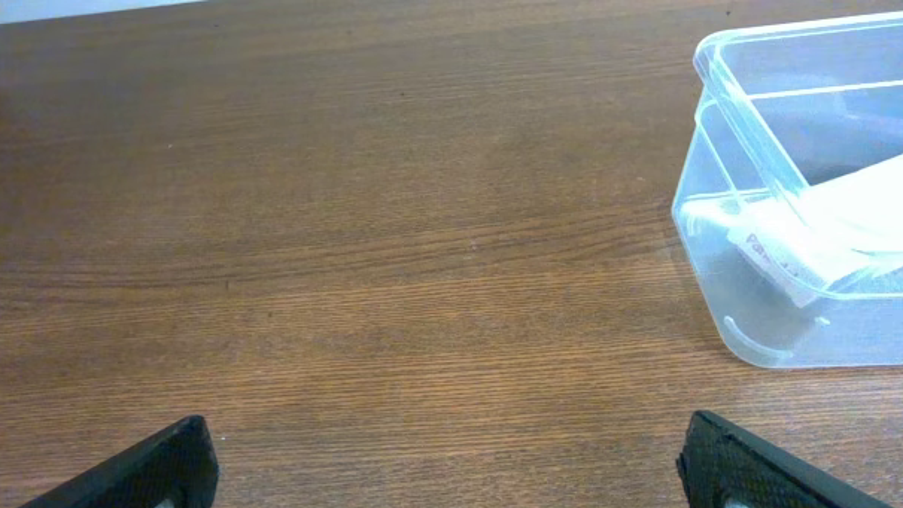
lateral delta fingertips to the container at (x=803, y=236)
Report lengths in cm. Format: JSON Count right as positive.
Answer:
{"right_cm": 12.0}
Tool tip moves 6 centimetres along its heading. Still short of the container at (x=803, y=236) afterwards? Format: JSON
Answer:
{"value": true}
